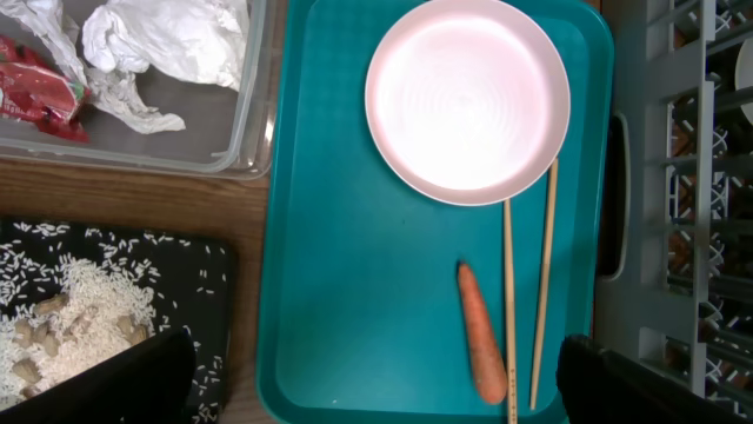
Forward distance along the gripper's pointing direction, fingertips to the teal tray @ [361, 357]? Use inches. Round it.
Approximately 7 inches.
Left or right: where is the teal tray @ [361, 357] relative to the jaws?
Left for the teal tray @ [361, 357].
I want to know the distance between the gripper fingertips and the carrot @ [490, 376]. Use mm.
Close to 282 millimeters.
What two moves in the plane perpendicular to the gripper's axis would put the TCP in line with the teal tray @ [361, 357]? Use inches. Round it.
Shift 1 inch to the left and 8 inches down.
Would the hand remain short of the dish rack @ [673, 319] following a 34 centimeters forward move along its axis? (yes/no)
No.
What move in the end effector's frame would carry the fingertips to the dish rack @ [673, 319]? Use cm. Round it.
The hand-frame displacement from the fingertips to the dish rack @ [673, 319] is 23 centimeters to the right, 13 centimeters down and 15 centimeters forward.
